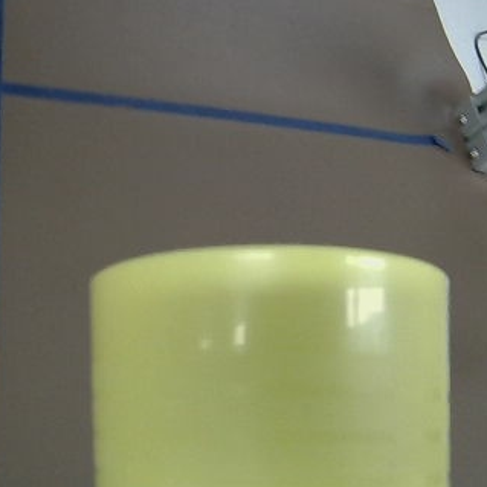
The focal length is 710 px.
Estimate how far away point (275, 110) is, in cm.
51.7
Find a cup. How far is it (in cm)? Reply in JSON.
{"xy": [270, 406], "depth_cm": 9.1}
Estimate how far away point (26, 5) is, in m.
0.478
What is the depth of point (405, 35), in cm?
62.3
